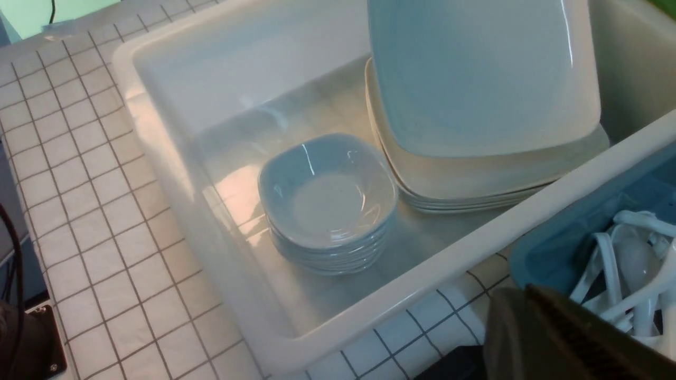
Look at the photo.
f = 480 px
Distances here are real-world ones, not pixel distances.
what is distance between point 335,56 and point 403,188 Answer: 9.4 inches
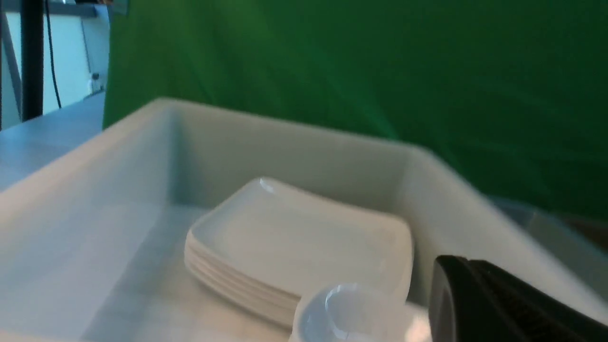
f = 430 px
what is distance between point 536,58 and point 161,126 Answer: 21.0 inches
